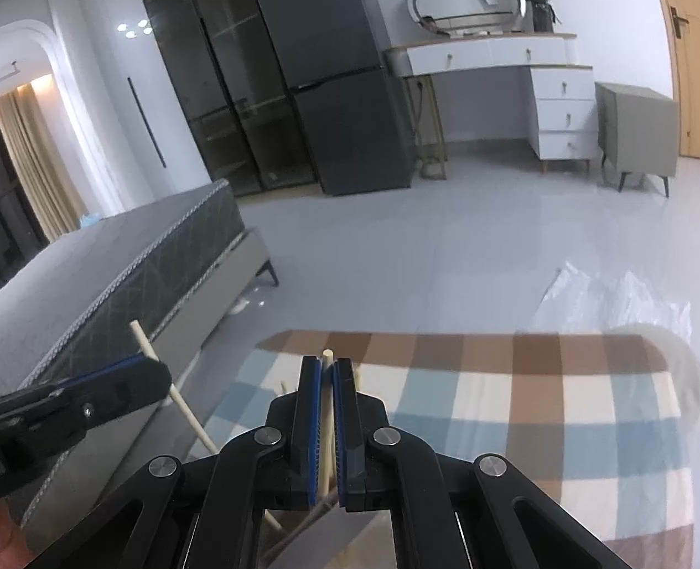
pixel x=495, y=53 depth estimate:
1.2 m.
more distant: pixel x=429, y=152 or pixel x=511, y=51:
Pixel x=429, y=152.
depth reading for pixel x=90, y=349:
0.6 m.
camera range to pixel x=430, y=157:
1.9 m.
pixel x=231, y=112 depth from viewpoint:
1.8 m.
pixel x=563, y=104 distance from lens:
1.2 m.
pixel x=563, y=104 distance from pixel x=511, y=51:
0.4 m.
